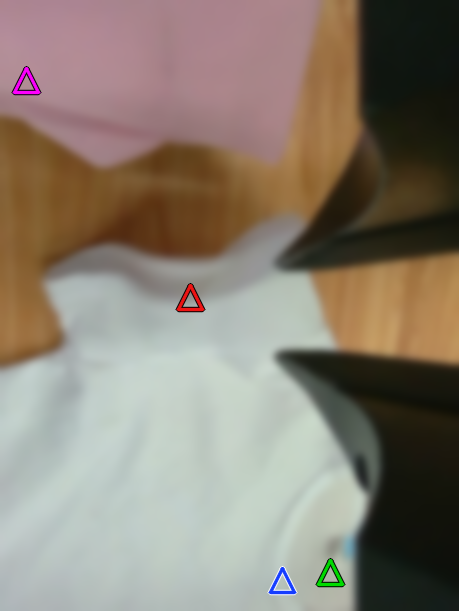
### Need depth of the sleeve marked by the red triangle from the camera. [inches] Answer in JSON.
{"value_in": 9.5}

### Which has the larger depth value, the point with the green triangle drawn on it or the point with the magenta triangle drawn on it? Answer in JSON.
{"value": "point with the green triangle drawn on it"}

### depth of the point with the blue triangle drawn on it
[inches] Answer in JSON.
{"value_in": 13.9}

